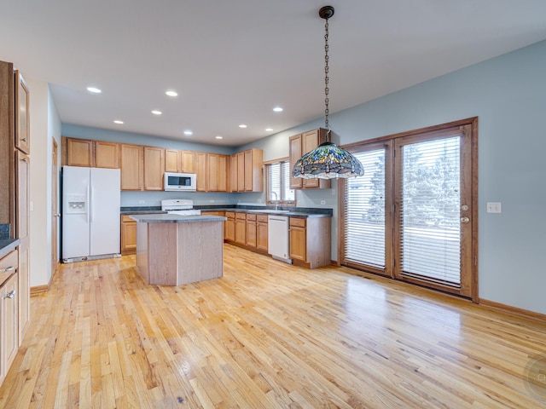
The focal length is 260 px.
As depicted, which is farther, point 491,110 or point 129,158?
point 129,158

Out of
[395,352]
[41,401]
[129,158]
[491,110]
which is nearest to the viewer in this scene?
[41,401]

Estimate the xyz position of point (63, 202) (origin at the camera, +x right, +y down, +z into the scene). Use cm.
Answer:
(-379, -4, 477)

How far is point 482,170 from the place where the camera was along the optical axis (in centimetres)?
292

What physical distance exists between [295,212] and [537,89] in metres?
3.80

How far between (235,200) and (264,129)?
2758mm

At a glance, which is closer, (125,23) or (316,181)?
(125,23)

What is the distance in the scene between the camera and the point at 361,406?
4.94 feet

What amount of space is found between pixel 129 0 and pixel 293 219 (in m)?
3.57

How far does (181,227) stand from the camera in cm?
363

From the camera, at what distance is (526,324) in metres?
2.50

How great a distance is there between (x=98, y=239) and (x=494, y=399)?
19.2ft

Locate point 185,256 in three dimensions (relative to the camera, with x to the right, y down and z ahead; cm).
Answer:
(-122, 72, 369)

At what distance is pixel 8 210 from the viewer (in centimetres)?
187

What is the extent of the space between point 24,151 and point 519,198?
15.0 ft

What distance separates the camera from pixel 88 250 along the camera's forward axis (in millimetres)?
4969

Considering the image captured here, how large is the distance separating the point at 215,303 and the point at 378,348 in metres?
1.74

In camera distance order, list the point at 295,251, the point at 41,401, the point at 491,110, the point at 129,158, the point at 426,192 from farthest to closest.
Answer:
1. the point at 129,158
2. the point at 295,251
3. the point at 426,192
4. the point at 491,110
5. the point at 41,401

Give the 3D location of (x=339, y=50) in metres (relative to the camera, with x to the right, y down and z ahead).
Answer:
(0.67, -1.57, 2.68)

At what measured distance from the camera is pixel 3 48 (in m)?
2.64

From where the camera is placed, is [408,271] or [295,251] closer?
[408,271]

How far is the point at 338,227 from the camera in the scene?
456 centimetres

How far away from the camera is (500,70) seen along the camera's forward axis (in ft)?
9.18
